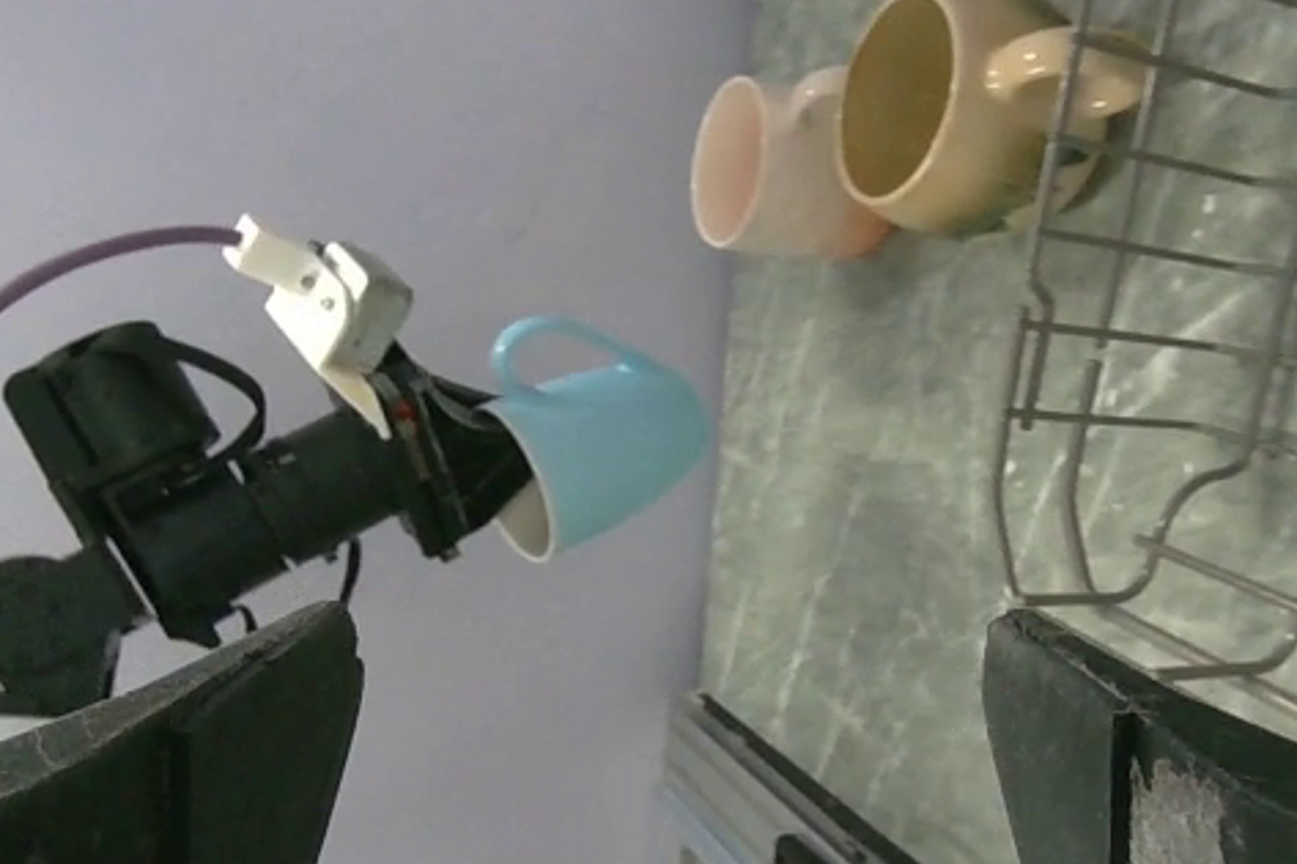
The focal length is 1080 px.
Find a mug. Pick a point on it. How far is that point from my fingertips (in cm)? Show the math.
Where the fingertips would meet: pixel (689, 619), depth ≈ 14.9 cm
Mug: pixel (766, 187), depth ≈ 53.6 cm
Ahead = object depth − fingertip depth = 53.6 − 14.9 = 38.7 cm
Right of the fingertips ≈ 3.0 cm
Down from the fingertips ≈ -17.0 cm
Distance = √(ahead² + right² + down²) = √(38.7² + 3.0² + (-17.0)²) = 42.4 cm
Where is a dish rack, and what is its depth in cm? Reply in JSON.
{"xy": [1290, 346], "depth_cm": 36.7}
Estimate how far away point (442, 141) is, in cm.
70.4
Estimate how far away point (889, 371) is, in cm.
58.5
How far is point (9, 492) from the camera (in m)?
0.64
